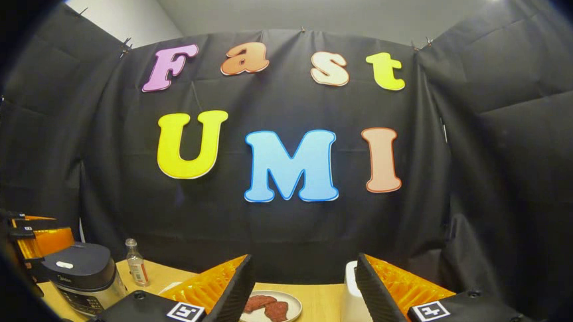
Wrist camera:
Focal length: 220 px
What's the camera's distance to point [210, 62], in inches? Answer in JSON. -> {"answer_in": 35.0}
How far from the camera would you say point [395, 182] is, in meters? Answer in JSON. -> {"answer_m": 0.796}
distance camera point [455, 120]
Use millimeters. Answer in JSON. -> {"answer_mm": 738}
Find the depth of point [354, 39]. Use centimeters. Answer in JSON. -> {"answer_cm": 102.5}
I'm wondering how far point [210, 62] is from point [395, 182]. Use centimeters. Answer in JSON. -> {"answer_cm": 106.2}
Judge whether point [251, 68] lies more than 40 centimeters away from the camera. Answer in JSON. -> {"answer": true}
